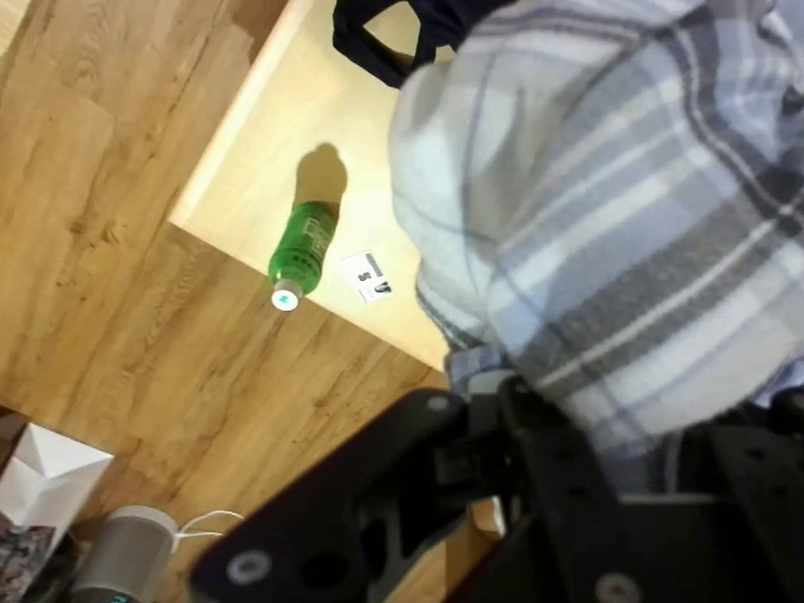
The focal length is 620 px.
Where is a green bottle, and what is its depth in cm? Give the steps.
Location: (302, 248)
Edges: (276, 248), (323, 262)
Apparent size = sqrt((323 - 276)^2 + (262 - 248)^2) = 49 px
True size: about 6.0 cm
Distance from the camera = focal length * true size / apparent size = 620 * 6.0 / 49 = 75.9 cm
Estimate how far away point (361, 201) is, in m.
0.887
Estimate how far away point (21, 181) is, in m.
1.325
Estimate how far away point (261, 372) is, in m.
1.635
